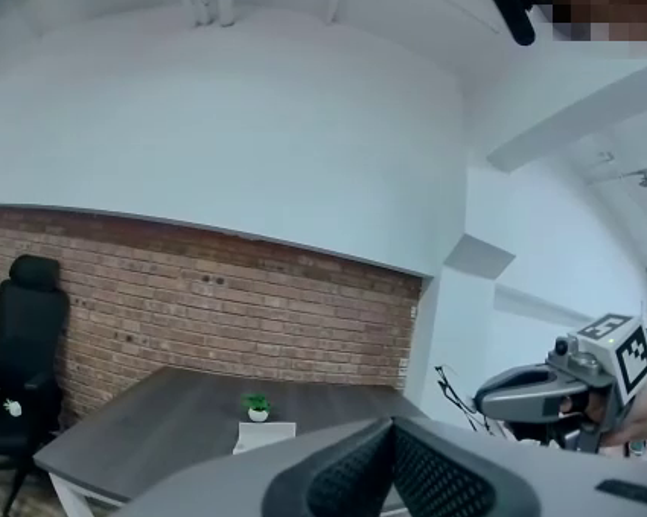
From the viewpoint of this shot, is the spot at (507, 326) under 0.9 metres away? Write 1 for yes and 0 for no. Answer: 0
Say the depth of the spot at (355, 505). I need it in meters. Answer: Around 0.056 metres.
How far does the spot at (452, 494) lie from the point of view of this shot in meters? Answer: Around 0.042 metres.
